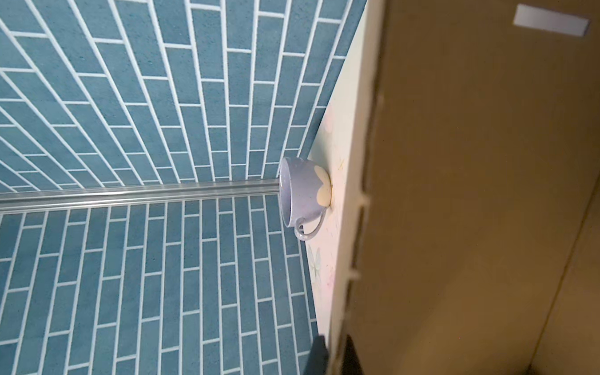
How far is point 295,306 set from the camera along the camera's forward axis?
2.534ft

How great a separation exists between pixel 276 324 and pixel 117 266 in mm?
391

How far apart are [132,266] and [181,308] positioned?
14.8 cm

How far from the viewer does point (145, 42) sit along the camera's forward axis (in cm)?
43.0

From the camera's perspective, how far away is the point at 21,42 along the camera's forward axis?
0.413 metres

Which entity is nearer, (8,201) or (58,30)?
(58,30)

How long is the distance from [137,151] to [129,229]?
21.5cm

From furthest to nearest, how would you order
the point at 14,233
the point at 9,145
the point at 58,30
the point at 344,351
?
the point at 14,233 > the point at 9,145 > the point at 58,30 > the point at 344,351

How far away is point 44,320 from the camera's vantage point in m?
0.680

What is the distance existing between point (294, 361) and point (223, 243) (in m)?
0.318

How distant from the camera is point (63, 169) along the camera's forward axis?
2.244 feet

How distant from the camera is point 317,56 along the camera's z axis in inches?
19.07

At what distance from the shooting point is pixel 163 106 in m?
0.548

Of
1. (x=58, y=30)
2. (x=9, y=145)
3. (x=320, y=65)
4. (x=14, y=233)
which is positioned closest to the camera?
(x=58, y=30)

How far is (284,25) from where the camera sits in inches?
16.77

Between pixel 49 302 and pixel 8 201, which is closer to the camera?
pixel 49 302

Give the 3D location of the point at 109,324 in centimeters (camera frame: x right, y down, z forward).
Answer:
(-40.2, 27.3, 69.5)

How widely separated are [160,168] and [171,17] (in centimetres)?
40.3

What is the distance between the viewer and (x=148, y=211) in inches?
31.66

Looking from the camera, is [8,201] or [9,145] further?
[8,201]

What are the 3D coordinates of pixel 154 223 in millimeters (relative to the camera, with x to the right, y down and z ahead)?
(-357, 84, 793)

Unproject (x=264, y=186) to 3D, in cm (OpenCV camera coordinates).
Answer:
(-9.4, -0.3, 85.7)

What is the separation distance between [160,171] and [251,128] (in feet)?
0.861
